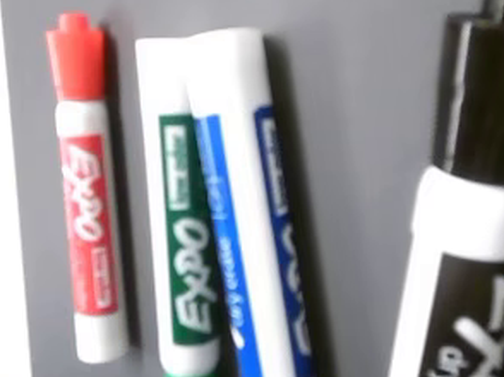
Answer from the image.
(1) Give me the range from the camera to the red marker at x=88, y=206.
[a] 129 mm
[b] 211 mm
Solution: [b]
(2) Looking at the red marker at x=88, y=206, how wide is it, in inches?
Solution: 0.7 in
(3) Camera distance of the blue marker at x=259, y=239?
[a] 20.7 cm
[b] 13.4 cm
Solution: [b]
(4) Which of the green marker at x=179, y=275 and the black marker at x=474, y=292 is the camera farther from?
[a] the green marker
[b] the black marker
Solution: [a]
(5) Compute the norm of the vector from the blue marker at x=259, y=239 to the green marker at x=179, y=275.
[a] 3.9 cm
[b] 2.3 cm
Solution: [a]
